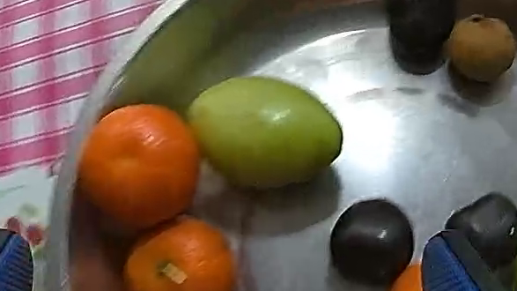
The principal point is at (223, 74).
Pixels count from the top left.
- Measured from the camera, what are the coordinates of the green mango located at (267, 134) along x forward, y right, z down? Please use centimetres.
= (16.9, 1.4, 1.4)
